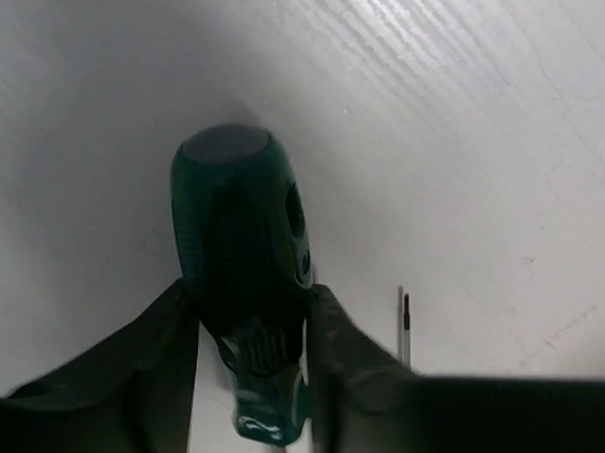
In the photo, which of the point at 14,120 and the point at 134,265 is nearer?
the point at 14,120

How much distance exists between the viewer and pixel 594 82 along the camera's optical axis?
0.133m

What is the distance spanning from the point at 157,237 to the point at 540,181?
0.104m

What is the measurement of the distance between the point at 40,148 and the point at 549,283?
150mm

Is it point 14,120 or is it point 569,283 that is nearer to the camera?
point 14,120

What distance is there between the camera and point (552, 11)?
12.2 centimetres

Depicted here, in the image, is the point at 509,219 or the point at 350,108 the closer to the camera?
the point at 350,108

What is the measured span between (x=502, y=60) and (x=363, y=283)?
0.069 meters

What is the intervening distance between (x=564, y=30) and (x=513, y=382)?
0.116 meters

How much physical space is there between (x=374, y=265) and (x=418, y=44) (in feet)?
0.201

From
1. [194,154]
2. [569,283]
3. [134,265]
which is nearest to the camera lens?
[194,154]

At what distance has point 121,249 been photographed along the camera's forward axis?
137 millimetres

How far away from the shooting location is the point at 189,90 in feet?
0.389

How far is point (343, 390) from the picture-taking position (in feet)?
0.243

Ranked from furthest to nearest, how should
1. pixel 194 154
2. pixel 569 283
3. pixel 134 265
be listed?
pixel 569 283 → pixel 134 265 → pixel 194 154

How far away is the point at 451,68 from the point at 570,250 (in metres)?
0.072

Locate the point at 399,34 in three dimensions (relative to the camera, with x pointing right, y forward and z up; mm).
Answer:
(22, 120, 43)

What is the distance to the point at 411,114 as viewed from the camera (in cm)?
13.0

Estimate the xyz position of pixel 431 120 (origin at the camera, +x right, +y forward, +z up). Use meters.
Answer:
(0.032, 0.132, 0.026)

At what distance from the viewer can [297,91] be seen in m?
0.123

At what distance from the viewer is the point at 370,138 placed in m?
0.132

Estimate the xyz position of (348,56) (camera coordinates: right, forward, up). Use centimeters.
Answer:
(1.0, 12.1, 3.9)

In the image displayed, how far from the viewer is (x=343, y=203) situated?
0.140 meters
